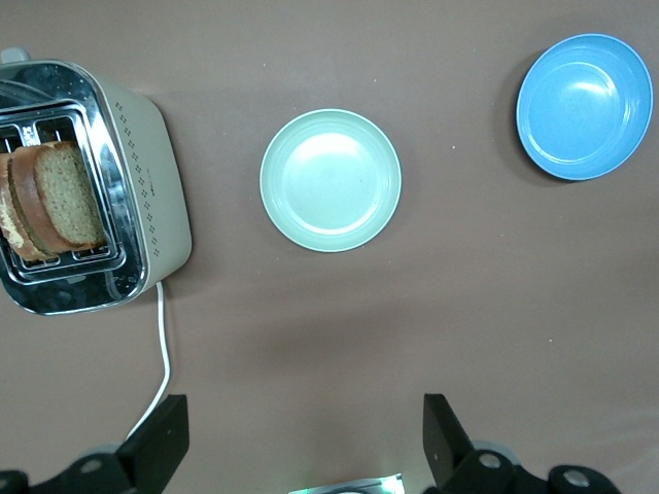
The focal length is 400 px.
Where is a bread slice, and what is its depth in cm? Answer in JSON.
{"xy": [51, 179], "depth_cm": 37.0}
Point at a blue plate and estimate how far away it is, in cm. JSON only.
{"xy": [584, 102], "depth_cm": 57.4}
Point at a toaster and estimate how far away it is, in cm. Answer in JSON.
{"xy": [51, 100], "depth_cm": 37.8}
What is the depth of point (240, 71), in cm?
55.1
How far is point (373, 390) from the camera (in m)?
0.65
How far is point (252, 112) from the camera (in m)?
0.56
